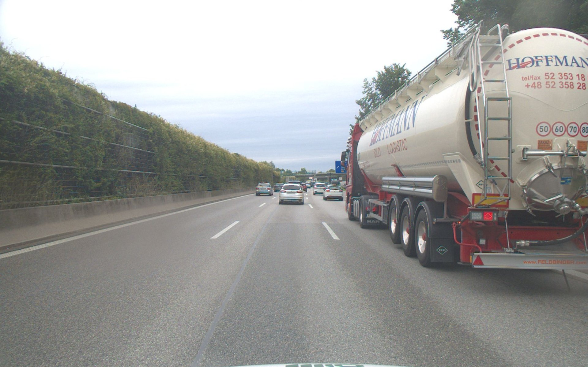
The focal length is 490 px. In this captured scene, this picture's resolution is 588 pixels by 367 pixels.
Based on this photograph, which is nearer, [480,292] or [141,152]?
[480,292]

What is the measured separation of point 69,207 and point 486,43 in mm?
12245

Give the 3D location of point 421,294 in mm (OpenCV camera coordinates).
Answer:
(1751, 1547, 7036)

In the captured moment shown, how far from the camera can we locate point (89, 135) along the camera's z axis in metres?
17.4

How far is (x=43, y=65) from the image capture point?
14.5 metres

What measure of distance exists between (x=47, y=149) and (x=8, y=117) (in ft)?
8.09

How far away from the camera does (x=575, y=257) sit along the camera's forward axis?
17.6 ft

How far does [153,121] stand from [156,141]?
3.24 feet

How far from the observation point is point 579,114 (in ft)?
19.5

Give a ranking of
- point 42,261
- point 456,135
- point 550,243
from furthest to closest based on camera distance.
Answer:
point 42,261, point 456,135, point 550,243

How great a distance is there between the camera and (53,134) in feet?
49.9

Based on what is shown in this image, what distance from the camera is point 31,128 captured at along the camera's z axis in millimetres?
13429

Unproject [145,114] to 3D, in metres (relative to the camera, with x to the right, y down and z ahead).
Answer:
(-7.74, -3.21, 25.06)

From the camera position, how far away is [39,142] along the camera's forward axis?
13.5 metres

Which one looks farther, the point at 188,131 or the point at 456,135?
the point at 188,131

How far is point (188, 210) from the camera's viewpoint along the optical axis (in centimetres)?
2606

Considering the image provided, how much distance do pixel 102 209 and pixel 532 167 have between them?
14.2 m

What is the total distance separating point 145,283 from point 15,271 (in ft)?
8.40

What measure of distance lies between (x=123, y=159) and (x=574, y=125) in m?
18.1

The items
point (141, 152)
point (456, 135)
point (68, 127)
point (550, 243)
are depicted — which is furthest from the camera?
point (141, 152)

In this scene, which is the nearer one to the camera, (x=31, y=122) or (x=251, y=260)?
(x=251, y=260)

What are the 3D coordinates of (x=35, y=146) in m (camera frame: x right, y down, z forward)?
(-7.12, -0.87, 13.34)

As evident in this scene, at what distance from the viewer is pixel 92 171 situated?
680 inches
